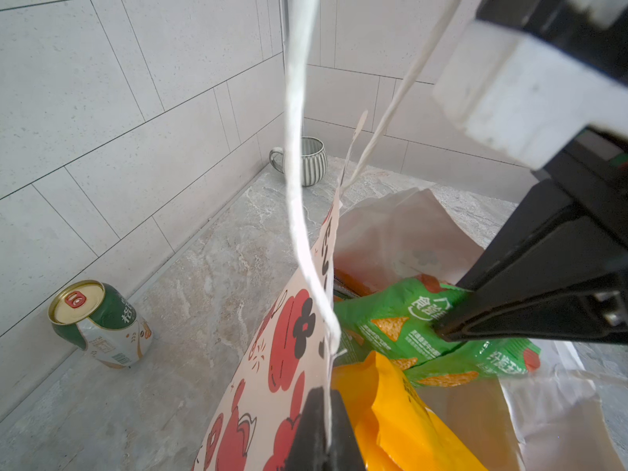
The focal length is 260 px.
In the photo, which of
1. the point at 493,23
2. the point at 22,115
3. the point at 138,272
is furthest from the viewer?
the point at 138,272

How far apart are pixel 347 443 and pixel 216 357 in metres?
0.355

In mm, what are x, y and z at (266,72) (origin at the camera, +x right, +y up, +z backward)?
(-109, 349, -626)

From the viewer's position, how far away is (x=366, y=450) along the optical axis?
0.121 m

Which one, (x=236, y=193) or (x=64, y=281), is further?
(x=236, y=193)

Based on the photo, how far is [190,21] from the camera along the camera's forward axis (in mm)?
430

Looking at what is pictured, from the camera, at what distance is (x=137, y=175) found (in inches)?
16.41

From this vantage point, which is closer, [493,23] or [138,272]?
[493,23]

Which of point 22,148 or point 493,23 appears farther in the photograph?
point 22,148

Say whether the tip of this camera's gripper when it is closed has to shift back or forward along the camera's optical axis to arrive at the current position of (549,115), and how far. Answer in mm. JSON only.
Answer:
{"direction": "back", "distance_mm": 27}

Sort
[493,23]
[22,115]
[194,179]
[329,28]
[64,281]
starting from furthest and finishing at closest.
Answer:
[329,28] → [194,179] → [64,281] → [22,115] → [493,23]

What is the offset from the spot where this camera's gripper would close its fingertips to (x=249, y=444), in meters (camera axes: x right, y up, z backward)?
(-0.033, -0.040, -0.033)

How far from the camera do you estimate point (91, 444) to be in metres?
0.299

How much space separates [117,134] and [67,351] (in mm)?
296

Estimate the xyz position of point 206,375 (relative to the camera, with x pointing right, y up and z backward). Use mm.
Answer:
(-145, -177, -348)

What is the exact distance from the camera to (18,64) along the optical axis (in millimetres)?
280

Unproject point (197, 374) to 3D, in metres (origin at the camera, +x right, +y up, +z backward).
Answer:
(-0.158, -0.176, -0.349)

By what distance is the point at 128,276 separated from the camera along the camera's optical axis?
44.5 centimetres

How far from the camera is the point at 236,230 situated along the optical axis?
0.528 meters

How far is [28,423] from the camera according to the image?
315 millimetres

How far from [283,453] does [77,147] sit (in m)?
0.417

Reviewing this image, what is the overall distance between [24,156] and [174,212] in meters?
0.209

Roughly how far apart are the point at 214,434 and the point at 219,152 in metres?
0.495

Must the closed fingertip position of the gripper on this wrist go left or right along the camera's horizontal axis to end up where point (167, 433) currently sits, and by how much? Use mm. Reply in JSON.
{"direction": "left", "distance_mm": 176}

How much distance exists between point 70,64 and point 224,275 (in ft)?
1.019

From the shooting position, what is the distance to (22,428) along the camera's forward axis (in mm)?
312

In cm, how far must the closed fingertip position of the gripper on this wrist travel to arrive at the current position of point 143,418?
34.5
